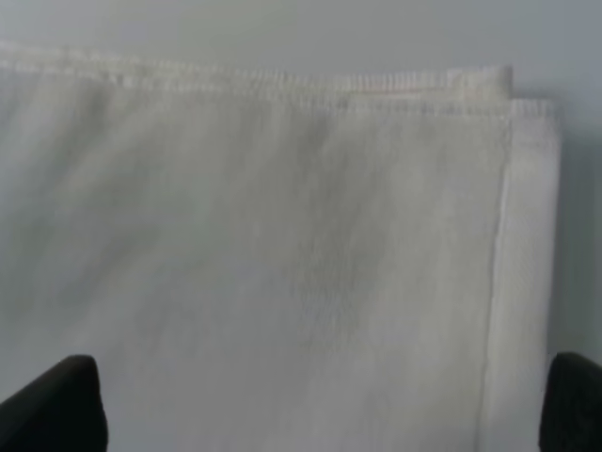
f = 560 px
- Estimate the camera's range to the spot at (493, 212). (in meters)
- 0.216 m.
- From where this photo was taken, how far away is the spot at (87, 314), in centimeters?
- 22.1 cm.
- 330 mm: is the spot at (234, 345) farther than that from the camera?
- No.
